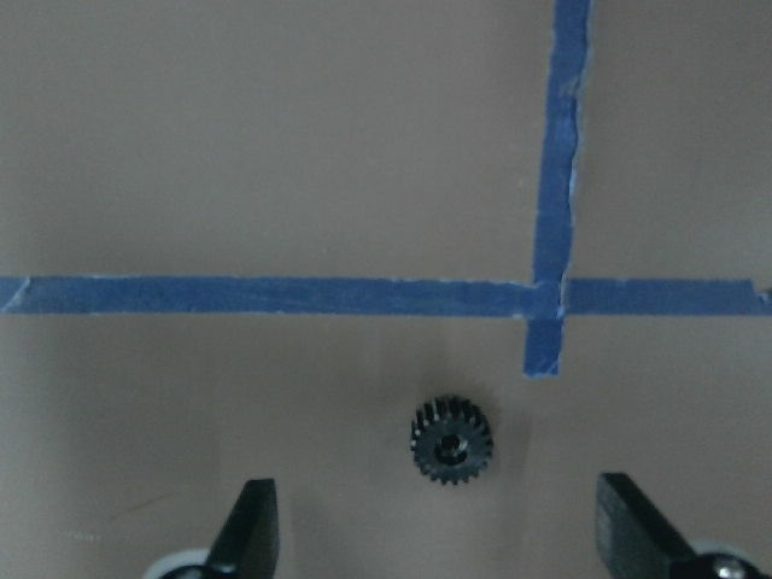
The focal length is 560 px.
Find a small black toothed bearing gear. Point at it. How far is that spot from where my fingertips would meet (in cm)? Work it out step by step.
Where the fingertips would meet: pixel (432, 492), depth ≈ 16.0 cm
Small black toothed bearing gear: pixel (451, 443), depth ≈ 15.1 cm
Ahead = object depth − fingertip depth = 15.1 − 16.0 = -0.9 cm
Right of the fingertips ≈ 0.4 cm
Down from the fingertips ≈ -1.6 cm
Total distance = √(ahead² + right² + down²) = √((-0.9)² + 0.4² + (-1.6)²) = 1.9 cm
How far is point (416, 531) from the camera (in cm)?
16.5
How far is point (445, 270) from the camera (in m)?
0.146
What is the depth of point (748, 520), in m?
0.165
